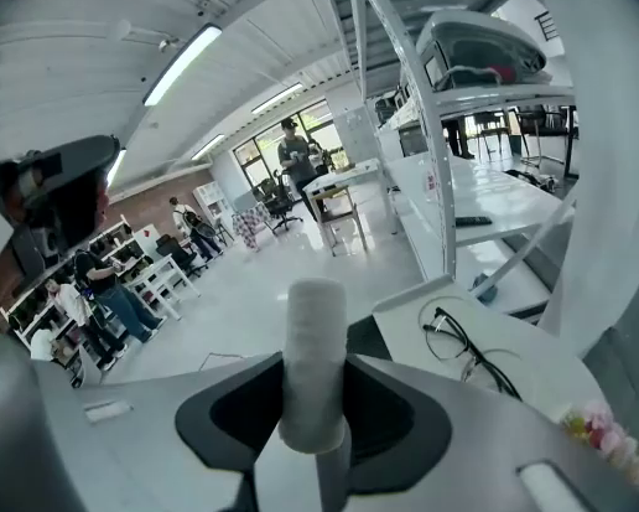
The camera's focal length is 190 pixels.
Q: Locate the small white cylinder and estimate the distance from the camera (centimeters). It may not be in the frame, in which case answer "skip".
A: (312, 360), 9 cm
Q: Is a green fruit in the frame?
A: no
